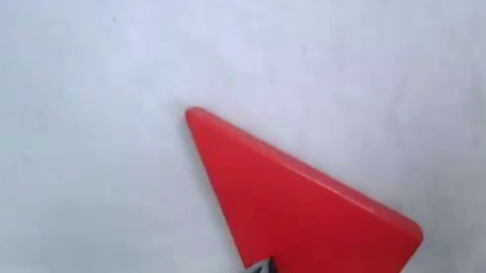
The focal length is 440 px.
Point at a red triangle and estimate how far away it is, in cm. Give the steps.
Pixel: (339, 246)
Opposite edges: (241, 257), (377, 202)
Size in pixels = sqrt((377 - 241)**2 + (257 - 202)**2) = 147 px
Physical size ~ 4.0 cm
Depth = focal length * physical size / size in pixels = 440 * 4.0 / 147 = 12.0 cm
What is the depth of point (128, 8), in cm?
10.2
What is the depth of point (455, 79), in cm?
10.6
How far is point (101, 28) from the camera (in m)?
0.10
